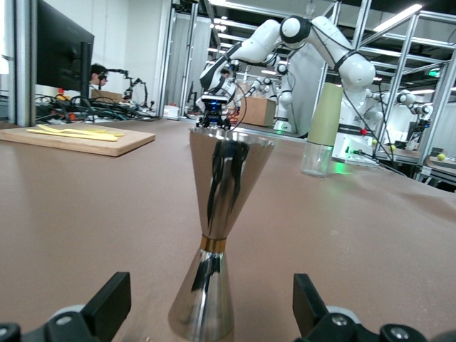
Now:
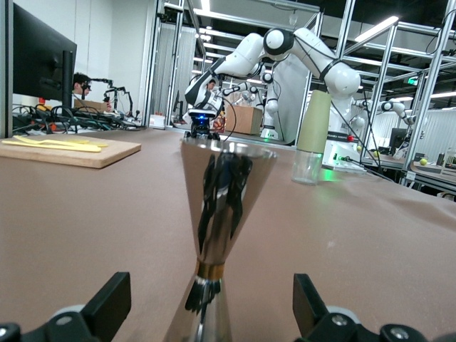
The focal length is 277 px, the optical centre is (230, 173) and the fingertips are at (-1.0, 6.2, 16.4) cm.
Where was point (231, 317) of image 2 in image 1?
[232, 297]
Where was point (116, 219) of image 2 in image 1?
[131, 204]
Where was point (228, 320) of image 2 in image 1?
[229, 299]
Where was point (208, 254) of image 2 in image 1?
[213, 230]
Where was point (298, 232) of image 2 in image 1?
[304, 221]
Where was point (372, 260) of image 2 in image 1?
[375, 250]
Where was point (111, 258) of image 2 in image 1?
[124, 240]
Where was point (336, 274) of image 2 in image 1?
[338, 262]
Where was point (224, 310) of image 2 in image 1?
[225, 286]
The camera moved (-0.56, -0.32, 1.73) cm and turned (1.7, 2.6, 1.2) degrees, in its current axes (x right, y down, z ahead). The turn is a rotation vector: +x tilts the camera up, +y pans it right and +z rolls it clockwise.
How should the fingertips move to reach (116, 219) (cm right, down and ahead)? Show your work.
Match in image 1: (131, 204)
Lens distortion: small
With the camera's turn undone = (131, 204) rotated by (-1.7, -2.6, -1.2) degrees = (117, 215)
Shift in y = 215 - 219 = -4 px, too small to triangulate
Depth ≈ 31.0 cm
Right of the camera = (x - centre x) · depth / focal length = (116 - 230) · 31.0 / 277 = -12.8 cm
Down from the camera = (y - centre y) · depth / focal length = (219 - 173) · 31.0 / 277 = 5.1 cm
Offset = (right, down, depth) - fingertips = (-12.8, 5.1, 31.0) - (-1.0, 6.2, 16.4) = (-11.8, -1.1, 14.6) cm
Between the fingers? no
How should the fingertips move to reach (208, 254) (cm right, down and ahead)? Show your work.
Match in image 1: (213, 230)
Lens distortion: small
With the camera's turn undone = (213, 230) rotated by (-1.7, -2.6, -1.2) degrees = (201, 239)
Shift in y = 239 - 254 = -15 px
Pixels from centre = 239 - 173 = 66 px
Depth = (focal length · move down - pixels from centre · move ahead) / shift = (277 · (-0.32) - 66 · 1.73) / (-15) = (-88.64 - 114.18) / (-15) = -202.82 / (-15) = 13.5 cm
Right of the camera = (x - centre x) · depth / focal length = (208 - 230) · 13.5 / 277 = -1.1 cm
Down from the camera = (y - centre y) · depth / focal length = (254 - 173) · 13.5 / 277 = 3.9 cm
Offset = (right, down, depth) - fingertips = (-1.1, 3.9, 13.5) - (-1.0, 6.2, 16.4) = (-0.1, -2.3, -2.9) cm
Between the fingers? no
